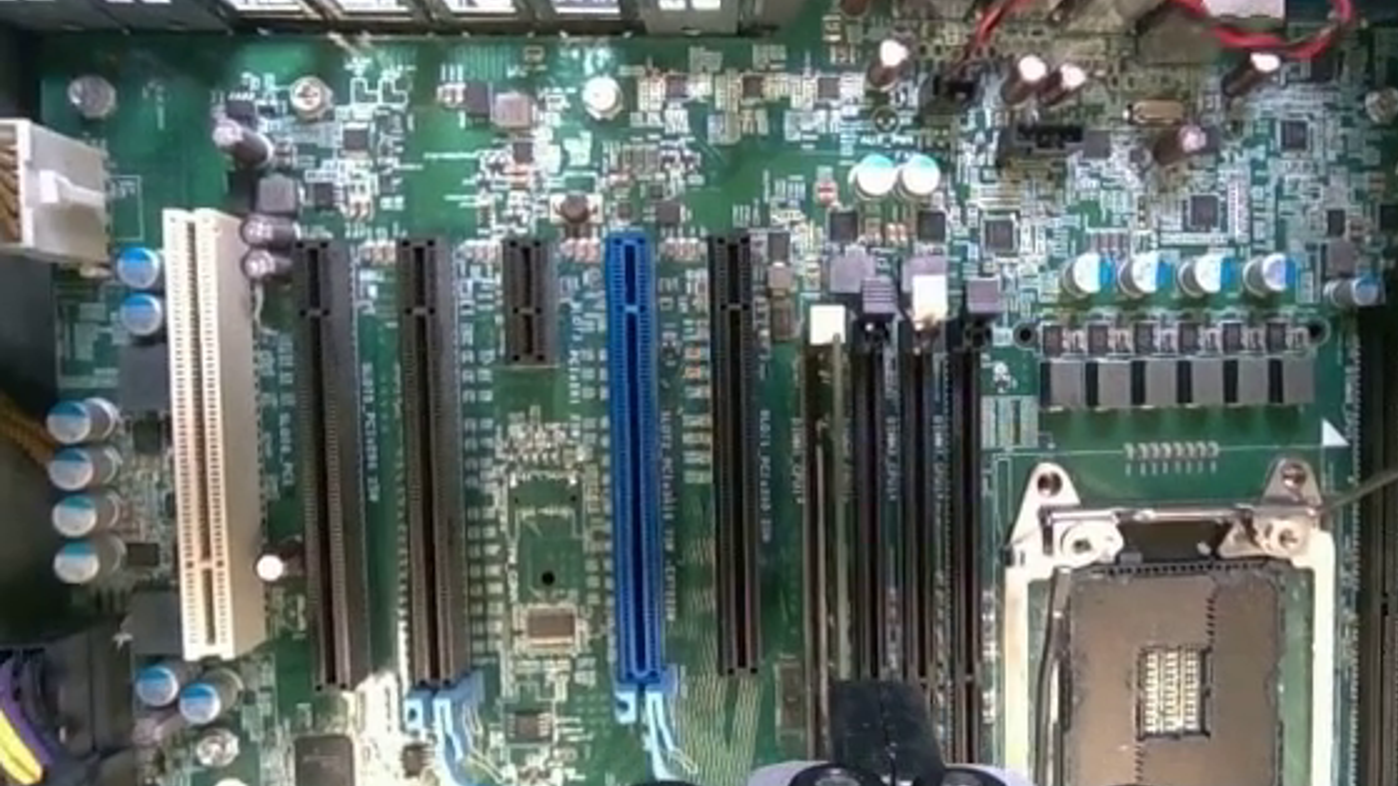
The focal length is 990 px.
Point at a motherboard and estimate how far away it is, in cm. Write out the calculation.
Pixel: (591, 396)
Edges: (115, 504), (1358, 395)
Size in the image = √((1358 − 115)² + (504 − 395)²) = 1248 px
Real size ≈ 26.8 cm
Depth = focal length × real size ÷ size in the image = 990 × 26.8 ÷ 1248 = 21.3 cm
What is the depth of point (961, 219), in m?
0.212
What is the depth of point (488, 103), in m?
0.202
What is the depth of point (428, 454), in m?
0.202
